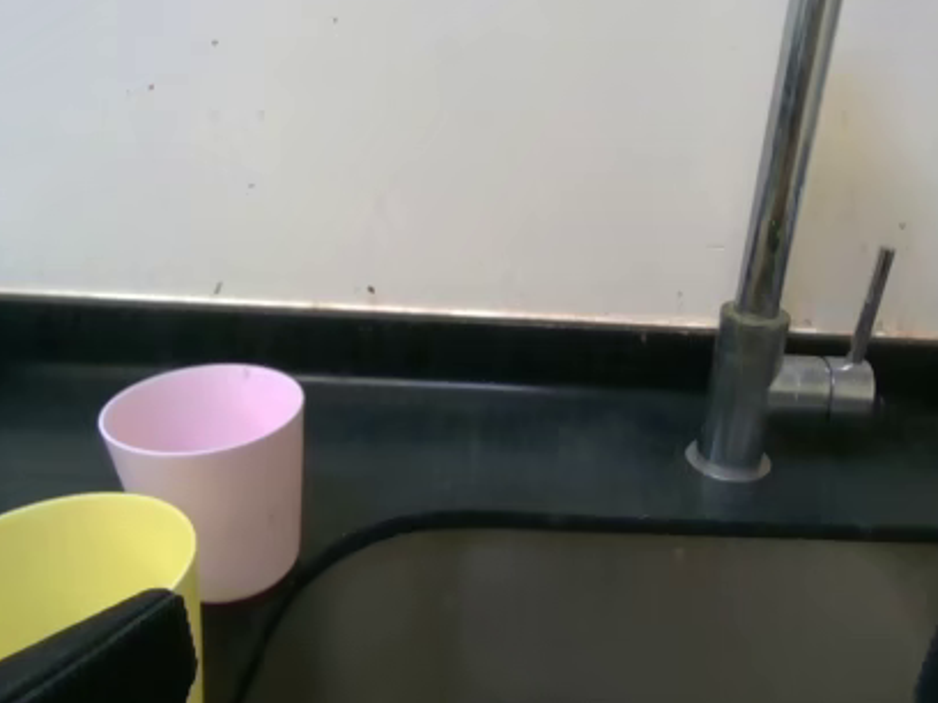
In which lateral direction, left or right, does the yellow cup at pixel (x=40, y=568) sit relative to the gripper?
left

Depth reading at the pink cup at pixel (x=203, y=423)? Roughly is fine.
338 millimeters

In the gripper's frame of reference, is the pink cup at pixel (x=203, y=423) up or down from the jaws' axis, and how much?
down: 99 millimeters

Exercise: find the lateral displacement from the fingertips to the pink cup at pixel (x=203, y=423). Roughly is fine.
left: 162 millimeters

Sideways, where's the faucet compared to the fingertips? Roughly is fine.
right: 109 millimeters

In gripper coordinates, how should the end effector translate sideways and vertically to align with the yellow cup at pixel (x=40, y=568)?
left: 171 millimeters, down: 93 millimeters

